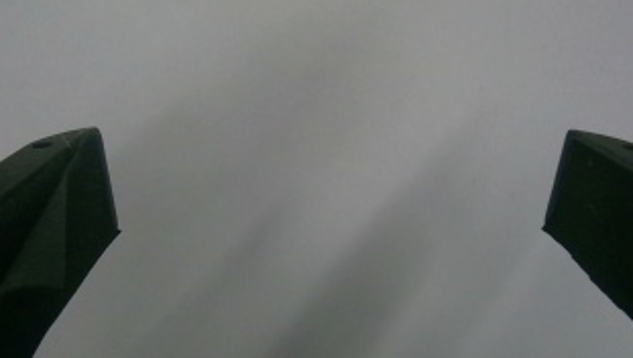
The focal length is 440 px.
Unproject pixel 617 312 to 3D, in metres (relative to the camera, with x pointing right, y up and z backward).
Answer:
(0.091, -0.040, -0.134)

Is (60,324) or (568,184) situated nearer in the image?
(568,184)

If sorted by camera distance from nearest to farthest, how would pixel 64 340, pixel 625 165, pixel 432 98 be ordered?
pixel 625 165
pixel 64 340
pixel 432 98

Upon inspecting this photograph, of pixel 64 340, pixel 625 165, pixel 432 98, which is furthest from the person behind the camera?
pixel 432 98

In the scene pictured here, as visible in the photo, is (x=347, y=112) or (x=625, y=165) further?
(x=347, y=112)

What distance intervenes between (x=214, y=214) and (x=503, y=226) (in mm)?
90

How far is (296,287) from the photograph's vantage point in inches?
5.12

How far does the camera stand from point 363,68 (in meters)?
0.15

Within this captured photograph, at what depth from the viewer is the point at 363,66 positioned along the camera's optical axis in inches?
5.93

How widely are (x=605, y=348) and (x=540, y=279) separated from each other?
0.086 ft

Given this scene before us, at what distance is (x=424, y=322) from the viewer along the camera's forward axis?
0.426 feet

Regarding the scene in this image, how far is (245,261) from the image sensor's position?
13.1 cm

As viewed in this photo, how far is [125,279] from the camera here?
0.13 metres

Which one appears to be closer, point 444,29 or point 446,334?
point 446,334

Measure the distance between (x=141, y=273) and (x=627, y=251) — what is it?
0.385 ft

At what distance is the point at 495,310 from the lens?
0.434 feet

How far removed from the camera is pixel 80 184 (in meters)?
0.08

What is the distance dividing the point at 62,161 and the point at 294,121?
0.08 metres

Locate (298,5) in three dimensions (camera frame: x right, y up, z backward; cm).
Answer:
(-0.7, 6.2, -15.5)

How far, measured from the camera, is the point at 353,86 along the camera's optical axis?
14.8cm

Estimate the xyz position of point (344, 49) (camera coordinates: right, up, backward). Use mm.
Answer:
(10, 45, -152)

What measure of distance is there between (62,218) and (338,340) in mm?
83
